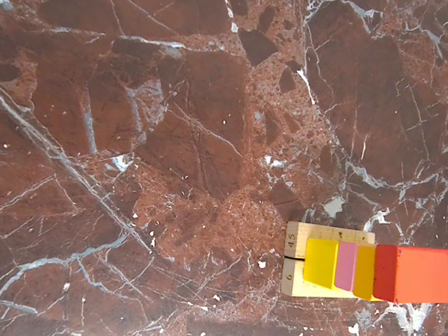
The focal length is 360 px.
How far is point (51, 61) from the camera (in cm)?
21.1
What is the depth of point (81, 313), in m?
0.223
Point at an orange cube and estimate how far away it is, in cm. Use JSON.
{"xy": [417, 274], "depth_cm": 20.0}
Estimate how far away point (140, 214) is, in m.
0.233
